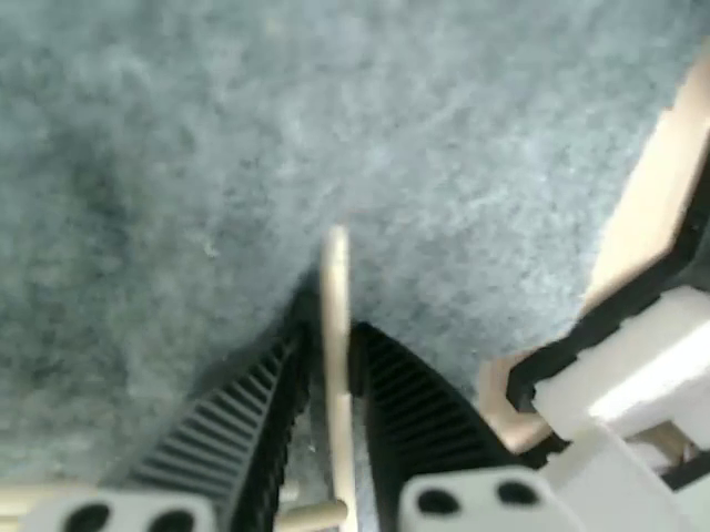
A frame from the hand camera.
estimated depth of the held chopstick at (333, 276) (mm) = 116
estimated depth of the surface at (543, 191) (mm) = 119
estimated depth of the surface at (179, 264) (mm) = 105
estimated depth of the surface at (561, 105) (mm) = 108
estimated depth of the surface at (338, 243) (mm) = 113
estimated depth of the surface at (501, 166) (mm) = 113
